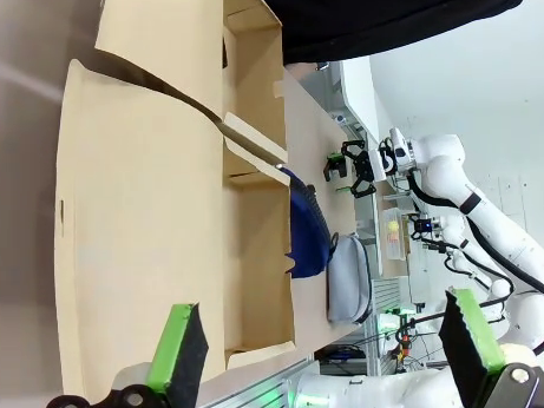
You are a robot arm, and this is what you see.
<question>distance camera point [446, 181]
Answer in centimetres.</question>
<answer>approximately 96 cm</answer>
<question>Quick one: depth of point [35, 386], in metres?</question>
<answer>approximately 0.29 m</answer>
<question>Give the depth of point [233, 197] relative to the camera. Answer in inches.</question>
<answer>approximately 25 in</answer>
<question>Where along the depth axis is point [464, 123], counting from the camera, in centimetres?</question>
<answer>approximately 337 cm</answer>
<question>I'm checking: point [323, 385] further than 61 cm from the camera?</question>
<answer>yes</answer>
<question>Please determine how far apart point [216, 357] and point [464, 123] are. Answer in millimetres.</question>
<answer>approximately 3540 mm</answer>
